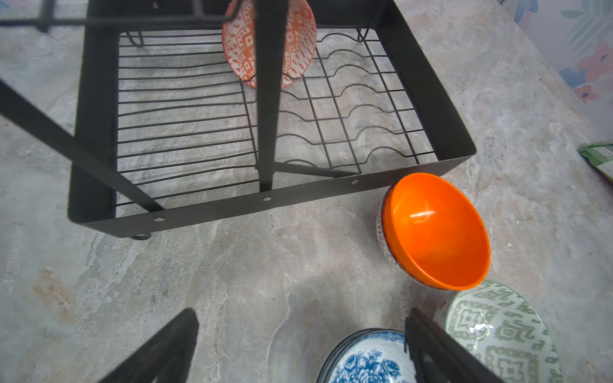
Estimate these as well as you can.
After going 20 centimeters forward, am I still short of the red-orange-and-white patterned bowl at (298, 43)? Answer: Yes.
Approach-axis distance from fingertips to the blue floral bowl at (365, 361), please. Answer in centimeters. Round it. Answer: 5 centimeters.
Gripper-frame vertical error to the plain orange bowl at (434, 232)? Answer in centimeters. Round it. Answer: Down: 6 centimeters.
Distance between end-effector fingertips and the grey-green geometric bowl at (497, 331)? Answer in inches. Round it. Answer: 11 inches.
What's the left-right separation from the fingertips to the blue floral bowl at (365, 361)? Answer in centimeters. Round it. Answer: Right: 6 centimeters.
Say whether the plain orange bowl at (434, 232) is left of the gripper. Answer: No.
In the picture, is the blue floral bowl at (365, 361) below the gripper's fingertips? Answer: Yes.
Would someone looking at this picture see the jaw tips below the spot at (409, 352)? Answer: No.
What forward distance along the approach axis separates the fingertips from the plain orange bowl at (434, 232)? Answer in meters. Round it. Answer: 0.15 meters.
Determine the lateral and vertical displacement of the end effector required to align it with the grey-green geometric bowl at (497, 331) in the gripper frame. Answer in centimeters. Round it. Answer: Right: 22 centimeters and down: 14 centimeters.
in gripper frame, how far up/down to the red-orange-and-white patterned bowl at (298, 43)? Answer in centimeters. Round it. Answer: Up: 13 centimeters.
